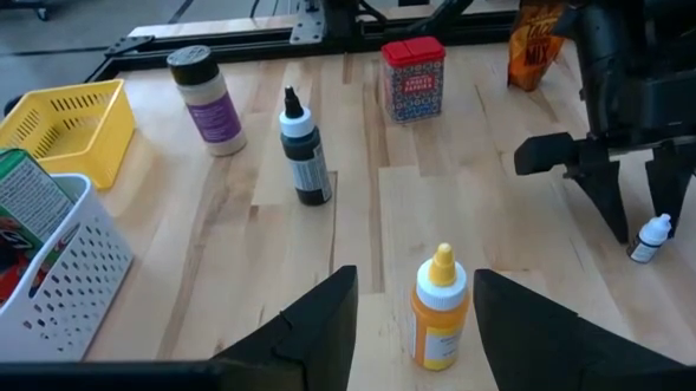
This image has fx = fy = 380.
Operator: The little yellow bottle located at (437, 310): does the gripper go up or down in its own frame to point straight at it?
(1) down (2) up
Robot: (1)
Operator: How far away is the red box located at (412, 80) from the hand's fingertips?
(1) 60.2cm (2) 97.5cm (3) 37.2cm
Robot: (3)
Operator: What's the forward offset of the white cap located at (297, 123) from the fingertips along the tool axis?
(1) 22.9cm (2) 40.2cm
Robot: (1)
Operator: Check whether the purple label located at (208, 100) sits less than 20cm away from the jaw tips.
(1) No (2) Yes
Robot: (1)
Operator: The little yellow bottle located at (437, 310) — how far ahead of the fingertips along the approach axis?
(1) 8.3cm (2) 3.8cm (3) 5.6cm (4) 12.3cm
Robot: (1)
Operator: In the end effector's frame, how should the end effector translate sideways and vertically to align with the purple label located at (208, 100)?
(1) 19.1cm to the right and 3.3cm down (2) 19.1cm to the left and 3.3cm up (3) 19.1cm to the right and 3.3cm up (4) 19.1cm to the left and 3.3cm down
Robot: (2)
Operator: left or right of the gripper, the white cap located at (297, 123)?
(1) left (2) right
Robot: (1)
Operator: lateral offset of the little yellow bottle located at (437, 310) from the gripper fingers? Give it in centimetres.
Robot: 2.0cm to the right
